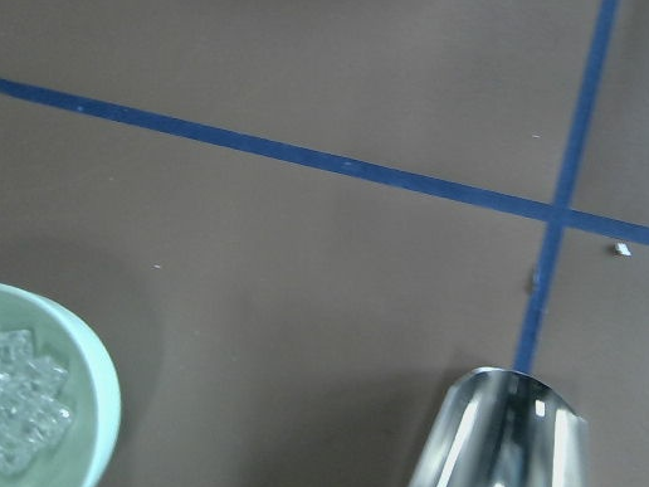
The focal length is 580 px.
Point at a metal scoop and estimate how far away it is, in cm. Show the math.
Location: (503, 458)
Edge pixels: (425, 444), (584, 444)
Span in the image = 584 - 425 = 159 px
Actual span ≈ 9.0 cm
Depth = focal length × actual span / span in the image = 580 × 9.0 / 159 = 32.8 cm
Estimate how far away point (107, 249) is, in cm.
34.5
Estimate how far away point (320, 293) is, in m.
0.34
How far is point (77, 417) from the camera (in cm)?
32.9
